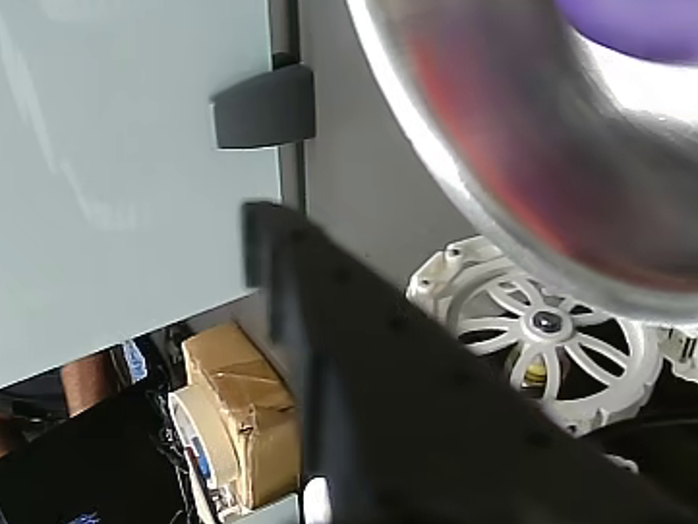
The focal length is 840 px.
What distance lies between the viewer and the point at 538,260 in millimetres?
262

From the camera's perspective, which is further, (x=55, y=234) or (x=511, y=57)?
(x=55, y=234)

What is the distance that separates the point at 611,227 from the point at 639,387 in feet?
0.253

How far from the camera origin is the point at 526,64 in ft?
1.017

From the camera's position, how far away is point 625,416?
306 millimetres

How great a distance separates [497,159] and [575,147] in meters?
0.033

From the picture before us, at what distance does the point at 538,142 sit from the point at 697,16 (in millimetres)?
82

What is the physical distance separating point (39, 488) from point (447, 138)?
3.293ft

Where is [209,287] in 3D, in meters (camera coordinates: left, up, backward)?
(0.103, -0.019, -0.615)

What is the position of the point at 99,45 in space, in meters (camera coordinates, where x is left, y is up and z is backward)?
(0.148, 0.132, -0.472)

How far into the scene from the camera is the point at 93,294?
56.2 centimetres

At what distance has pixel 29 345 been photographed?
21.73 inches

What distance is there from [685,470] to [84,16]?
0.402 meters

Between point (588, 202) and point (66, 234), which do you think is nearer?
point (588, 202)

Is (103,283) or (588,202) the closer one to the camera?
(588,202)

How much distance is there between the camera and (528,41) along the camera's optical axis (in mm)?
311

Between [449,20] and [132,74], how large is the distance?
259 millimetres

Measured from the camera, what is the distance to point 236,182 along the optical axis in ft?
1.906

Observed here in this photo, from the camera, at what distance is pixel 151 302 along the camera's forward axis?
59.2cm

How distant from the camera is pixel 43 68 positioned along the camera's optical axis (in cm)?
45.9

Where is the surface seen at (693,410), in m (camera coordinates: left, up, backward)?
(-0.146, -0.061, -0.321)
